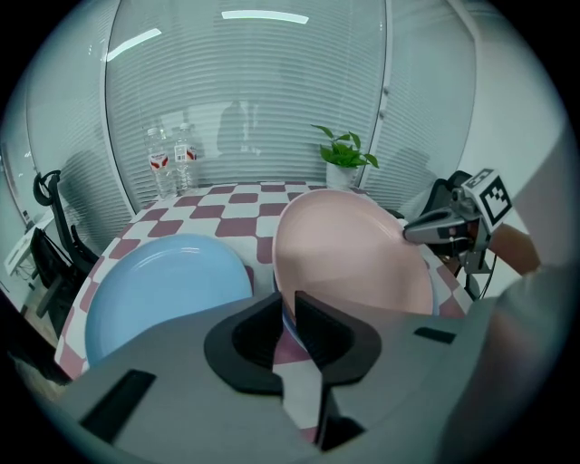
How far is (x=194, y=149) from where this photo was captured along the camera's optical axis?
0.348m

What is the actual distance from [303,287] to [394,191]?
2.889 feet

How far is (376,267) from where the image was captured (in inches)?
6.99

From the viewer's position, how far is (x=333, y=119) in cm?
42.4

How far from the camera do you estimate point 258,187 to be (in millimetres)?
463

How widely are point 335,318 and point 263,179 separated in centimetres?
54.2

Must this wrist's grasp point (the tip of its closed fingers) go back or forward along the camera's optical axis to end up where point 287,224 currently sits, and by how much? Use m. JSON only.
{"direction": "forward", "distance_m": 0.050}

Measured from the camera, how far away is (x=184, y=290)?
0.510 ft

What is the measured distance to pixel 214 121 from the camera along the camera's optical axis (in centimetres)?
35.6

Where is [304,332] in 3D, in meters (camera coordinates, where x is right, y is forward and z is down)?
(0.012, 0.086, 0.076)

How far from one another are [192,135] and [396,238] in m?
0.643

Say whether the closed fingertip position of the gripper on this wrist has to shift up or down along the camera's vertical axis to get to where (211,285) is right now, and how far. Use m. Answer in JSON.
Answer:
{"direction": "down", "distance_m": 0.025}

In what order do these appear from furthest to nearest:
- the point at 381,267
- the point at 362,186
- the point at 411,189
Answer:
the point at 411,189 → the point at 362,186 → the point at 381,267

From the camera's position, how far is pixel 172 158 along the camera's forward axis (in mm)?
317

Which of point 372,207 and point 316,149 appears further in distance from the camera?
point 316,149

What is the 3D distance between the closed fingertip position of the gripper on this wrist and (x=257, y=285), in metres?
0.095

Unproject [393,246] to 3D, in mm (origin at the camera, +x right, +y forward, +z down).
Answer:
(178, 198, 29)

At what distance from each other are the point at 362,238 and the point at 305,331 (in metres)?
0.169

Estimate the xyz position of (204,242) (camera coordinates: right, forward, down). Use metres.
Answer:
(-0.136, 0.199, 0.022)

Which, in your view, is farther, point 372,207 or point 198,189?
point 198,189

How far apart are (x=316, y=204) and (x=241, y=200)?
0.255 metres

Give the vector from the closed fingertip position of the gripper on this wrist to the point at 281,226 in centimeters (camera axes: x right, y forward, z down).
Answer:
(-1.6, 4.3, -5.6)

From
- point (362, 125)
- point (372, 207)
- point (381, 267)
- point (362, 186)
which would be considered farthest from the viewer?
point (362, 186)

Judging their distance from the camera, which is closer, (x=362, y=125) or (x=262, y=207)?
(x=262, y=207)

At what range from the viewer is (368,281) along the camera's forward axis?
0.163m

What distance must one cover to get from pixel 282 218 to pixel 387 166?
2.378 feet

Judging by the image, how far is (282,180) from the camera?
53.1 centimetres
